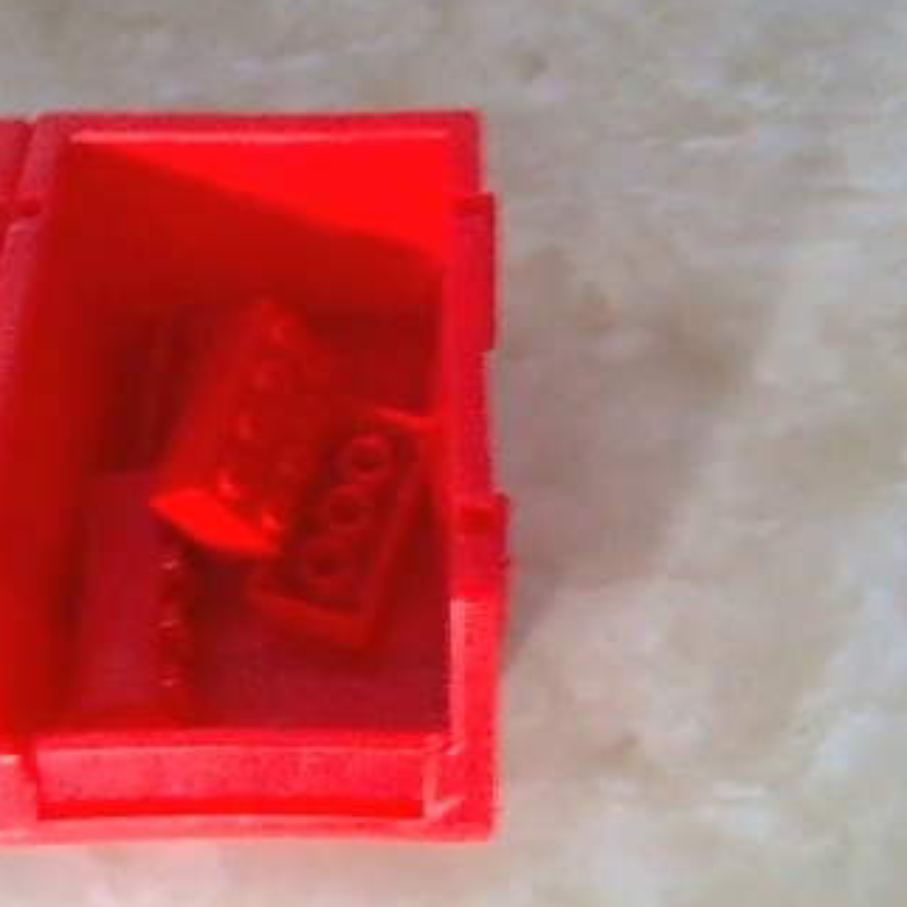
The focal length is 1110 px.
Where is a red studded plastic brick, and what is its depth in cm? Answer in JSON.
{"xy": [322, 587], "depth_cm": 29.0}
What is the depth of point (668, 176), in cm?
39.0
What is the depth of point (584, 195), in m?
0.385
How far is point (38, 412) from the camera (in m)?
0.267
